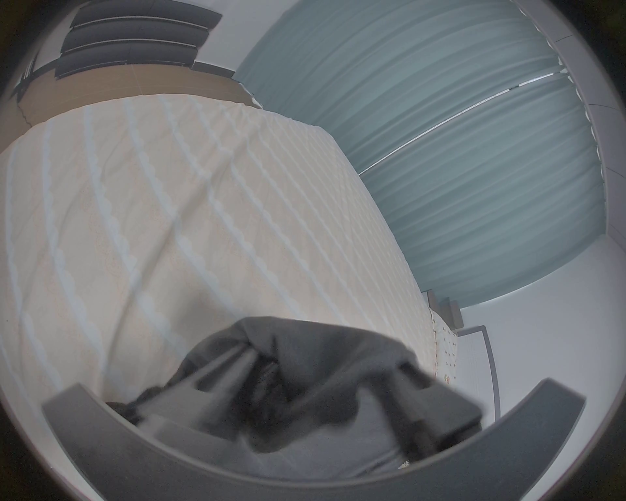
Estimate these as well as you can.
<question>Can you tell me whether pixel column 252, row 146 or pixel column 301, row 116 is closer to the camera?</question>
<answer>Going with pixel column 252, row 146.</answer>
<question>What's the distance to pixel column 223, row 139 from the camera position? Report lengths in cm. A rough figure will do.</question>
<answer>The camera is 28 cm from pixel column 223, row 139.</answer>
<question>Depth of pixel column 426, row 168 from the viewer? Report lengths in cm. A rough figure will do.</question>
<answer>Maybe 101 cm.</answer>
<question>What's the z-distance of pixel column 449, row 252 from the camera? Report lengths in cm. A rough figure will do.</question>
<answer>Roughly 122 cm.</answer>
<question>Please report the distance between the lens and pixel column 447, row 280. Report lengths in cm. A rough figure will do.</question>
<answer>About 135 cm.</answer>
